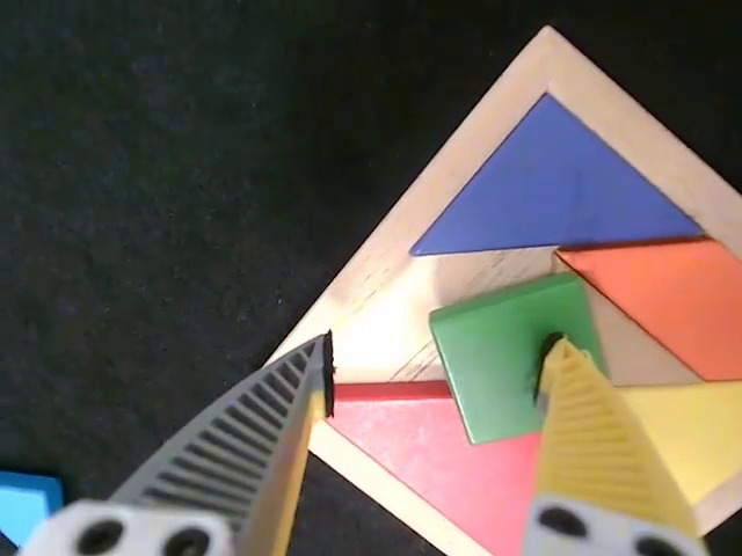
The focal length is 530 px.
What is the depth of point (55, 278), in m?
0.149
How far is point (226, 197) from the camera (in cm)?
13.7
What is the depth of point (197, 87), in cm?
13.0
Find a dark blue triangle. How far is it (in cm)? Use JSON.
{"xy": [557, 185], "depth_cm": 12.2}
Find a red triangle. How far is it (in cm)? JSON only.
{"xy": [429, 452], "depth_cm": 14.2}
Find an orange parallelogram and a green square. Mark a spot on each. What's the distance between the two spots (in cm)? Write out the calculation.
Orange parallelogram: at (661, 295), depth ≈ 12.5 cm
Green square: at (510, 353), depth ≈ 12.7 cm
Gap in the image plane ≈ 3.8 cm
Depth gap = 12.7 − 12.5 = 0.2 cm
Straight-line distance = √(gap in the image plane² + depth gap²) = √(3.8² + 0.2²) = 3.8 cm
